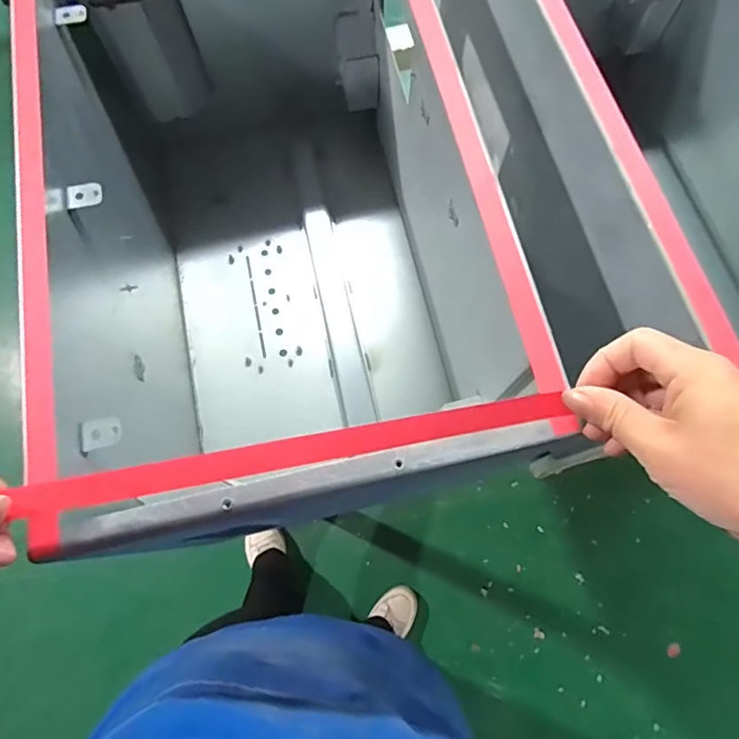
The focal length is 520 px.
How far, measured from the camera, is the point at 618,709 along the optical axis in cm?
114.0

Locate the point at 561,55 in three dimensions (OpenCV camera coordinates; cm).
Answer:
(13.9, -22.7, 37.0)

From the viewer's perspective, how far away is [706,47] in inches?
23.37

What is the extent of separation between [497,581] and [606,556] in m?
0.267

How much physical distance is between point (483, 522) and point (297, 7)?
3.568 feet

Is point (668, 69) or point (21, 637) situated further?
point (21, 637)

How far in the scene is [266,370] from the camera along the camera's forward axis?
24.61 inches

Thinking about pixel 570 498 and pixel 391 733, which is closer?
pixel 391 733

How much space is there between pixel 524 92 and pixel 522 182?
8.0 cm

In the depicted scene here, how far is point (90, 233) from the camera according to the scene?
441mm

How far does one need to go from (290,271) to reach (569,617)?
1.045 m

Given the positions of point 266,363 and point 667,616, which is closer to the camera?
point 266,363

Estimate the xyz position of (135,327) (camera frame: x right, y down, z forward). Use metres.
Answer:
(-0.230, -0.042, 0.520)

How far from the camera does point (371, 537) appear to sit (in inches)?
49.74

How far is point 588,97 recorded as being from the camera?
0.357 m

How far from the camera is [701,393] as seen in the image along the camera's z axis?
213 millimetres

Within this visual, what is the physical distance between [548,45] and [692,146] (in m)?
0.383

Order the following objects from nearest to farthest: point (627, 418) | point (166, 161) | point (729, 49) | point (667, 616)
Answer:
point (627, 418) → point (729, 49) → point (166, 161) → point (667, 616)

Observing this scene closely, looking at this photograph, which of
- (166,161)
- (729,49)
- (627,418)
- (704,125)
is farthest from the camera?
(166,161)

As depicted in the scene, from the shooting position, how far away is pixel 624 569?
1221 mm

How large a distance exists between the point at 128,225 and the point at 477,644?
1.146 m

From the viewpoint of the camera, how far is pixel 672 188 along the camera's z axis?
70.1 centimetres

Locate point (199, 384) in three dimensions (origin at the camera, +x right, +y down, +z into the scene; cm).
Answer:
(-20.1, 1.8, 62.3)
